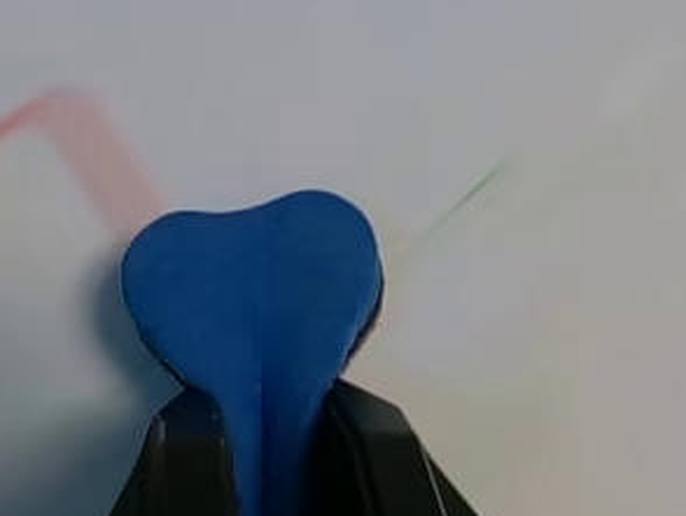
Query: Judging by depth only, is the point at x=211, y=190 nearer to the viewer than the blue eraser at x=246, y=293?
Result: No.
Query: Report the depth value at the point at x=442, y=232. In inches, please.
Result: In this image, the depth of the point at x=442, y=232 is roughly 7.3 in.
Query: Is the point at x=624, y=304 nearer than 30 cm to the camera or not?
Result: Yes.
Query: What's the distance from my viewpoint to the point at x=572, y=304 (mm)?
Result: Seen from the camera, the point at x=572, y=304 lies at a depth of 180 mm.
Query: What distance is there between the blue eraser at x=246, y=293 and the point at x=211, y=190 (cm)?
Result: The Euclidean distance from the blue eraser at x=246, y=293 to the point at x=211, y=190 measures 5.4 cm.
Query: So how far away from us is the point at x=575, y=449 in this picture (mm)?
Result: The distance from the camera to the point at x=575, y=449 is 170 mm.
